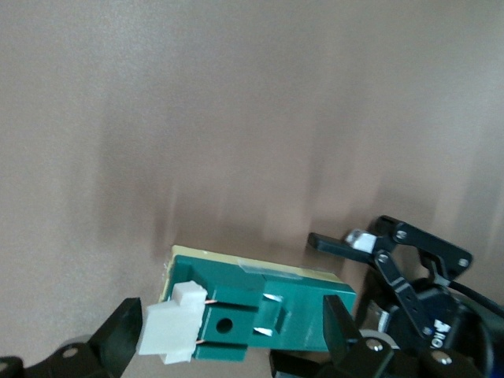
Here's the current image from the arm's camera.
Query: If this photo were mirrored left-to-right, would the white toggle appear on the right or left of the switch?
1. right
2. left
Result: 1. right
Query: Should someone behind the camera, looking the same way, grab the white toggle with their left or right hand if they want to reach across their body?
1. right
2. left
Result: 1. right
